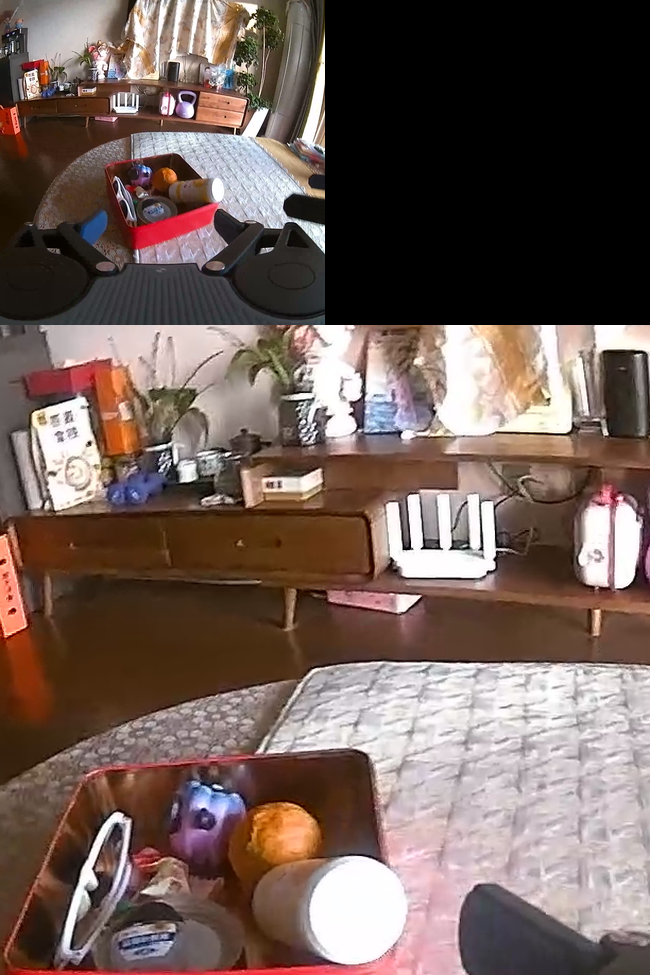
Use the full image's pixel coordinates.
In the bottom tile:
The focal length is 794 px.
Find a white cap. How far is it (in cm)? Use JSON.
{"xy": [330, 910], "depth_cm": 30.8}
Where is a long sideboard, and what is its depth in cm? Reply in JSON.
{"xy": [552, 587], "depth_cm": 168.6}
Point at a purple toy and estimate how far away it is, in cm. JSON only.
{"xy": [209, 820], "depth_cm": 45.0}
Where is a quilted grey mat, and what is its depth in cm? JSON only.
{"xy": [649, 789], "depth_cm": 48.0}
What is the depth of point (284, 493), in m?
1.923
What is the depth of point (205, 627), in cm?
221.1
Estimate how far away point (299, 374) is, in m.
1.929
